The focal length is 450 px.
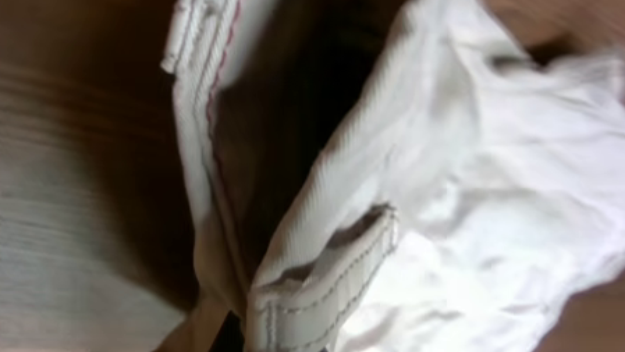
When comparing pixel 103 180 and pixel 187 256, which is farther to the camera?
pixel 187 256

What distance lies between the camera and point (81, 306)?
0.252m

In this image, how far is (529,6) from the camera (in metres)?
0.299

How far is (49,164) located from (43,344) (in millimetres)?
117

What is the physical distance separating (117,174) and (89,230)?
0.036 metres

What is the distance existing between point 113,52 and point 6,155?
0.231 ft

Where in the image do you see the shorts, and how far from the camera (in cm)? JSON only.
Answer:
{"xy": [451, 199], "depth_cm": 32.0}

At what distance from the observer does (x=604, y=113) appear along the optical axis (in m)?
0.365

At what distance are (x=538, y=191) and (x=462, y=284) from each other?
0.092 meters

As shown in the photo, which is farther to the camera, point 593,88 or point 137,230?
point 593,88

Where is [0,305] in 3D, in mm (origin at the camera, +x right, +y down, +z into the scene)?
(-169, 71, 230)

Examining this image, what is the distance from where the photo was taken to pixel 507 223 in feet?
1.175

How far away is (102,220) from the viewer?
0.234 metres

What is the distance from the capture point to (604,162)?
0.391 m

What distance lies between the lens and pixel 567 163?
0.369 m

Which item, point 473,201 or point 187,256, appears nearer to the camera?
point 187,256

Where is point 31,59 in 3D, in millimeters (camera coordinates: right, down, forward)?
(-124, -52, 187)

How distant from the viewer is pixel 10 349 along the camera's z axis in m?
0.244
